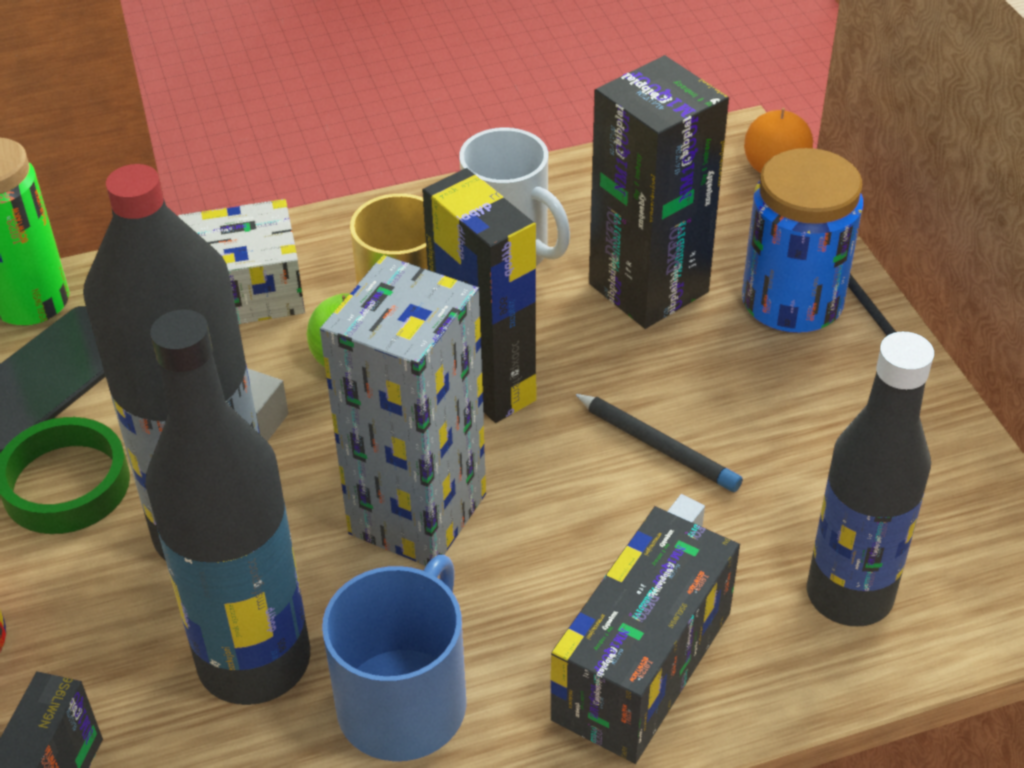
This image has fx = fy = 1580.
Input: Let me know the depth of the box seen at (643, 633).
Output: 0.96 m.
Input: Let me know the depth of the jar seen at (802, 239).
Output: 1.18 m.
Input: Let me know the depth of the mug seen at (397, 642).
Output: 1.04 m.
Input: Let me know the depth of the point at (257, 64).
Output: 3.11 m.
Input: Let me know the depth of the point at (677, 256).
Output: 1.23 m.
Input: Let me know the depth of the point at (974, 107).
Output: 1.25 m.
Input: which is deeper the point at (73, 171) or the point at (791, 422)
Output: The point at (73, 171).
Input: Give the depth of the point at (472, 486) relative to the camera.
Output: 1.11 m.
